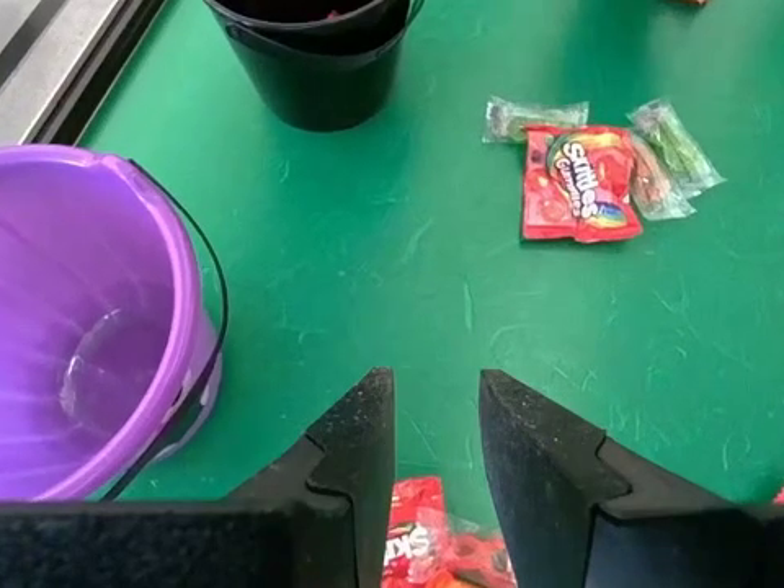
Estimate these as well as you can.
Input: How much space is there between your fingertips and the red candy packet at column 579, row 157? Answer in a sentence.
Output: The distance separating the red candy packet at column 579, row 157 from the fingertips is 30.7 cm.
